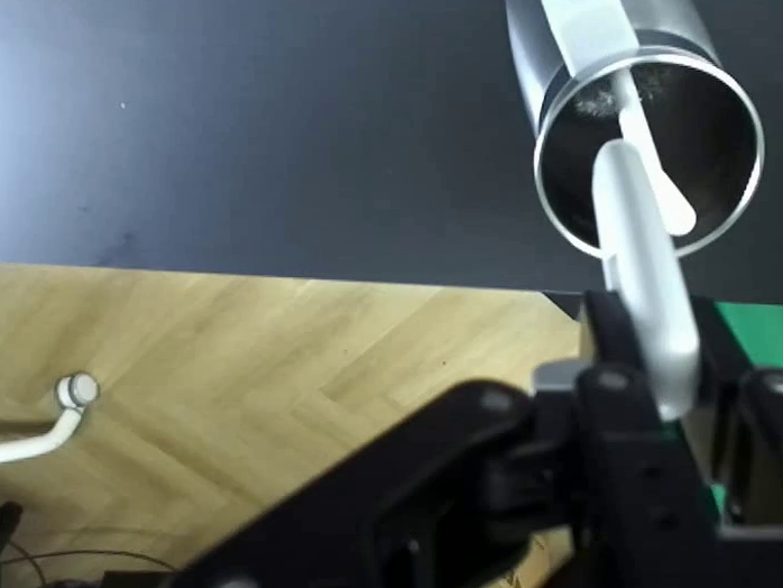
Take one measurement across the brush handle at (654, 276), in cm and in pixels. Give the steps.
True size ≈ 1.4 cm
Opposite edges: (612, 290), (680, 269)
Size in pixels = sqrt((680 - 612)^2 + (290 - 269)^2) = 71 px
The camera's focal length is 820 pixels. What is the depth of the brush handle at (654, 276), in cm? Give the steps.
Depth = focal length * true size / size in pixels = 820 * 1.4 / 71 = 16.2 cm
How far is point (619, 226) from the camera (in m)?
0.169
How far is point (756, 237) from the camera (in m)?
0.593
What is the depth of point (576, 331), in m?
1.595
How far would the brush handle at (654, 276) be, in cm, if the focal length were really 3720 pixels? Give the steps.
Depth = focal length * true size / size in pixels = 3720 * 1.4 / 71 = 73.4 cm
